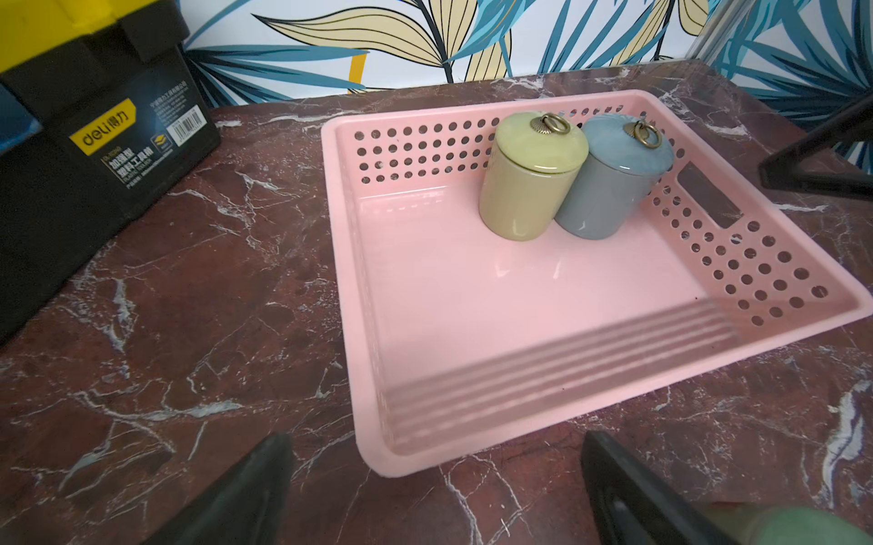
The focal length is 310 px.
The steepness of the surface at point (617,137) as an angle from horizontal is 15°.
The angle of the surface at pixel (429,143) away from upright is 3°.
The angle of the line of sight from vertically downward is 33°.
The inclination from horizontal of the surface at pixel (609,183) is 89°.
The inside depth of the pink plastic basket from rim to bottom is 0.08m.
